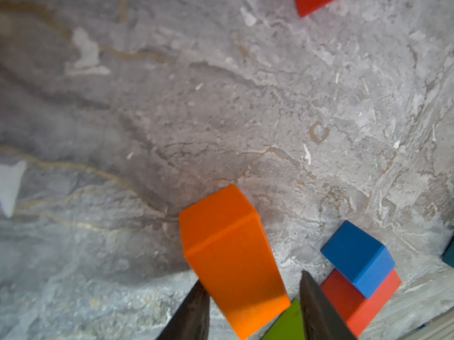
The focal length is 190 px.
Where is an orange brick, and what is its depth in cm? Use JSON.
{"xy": [226, 246], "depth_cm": 7.1}
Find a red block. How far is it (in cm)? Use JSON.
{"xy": [357, 309], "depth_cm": 13.3}
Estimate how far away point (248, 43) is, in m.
0.08
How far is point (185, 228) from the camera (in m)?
0.08
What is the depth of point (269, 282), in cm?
8.3
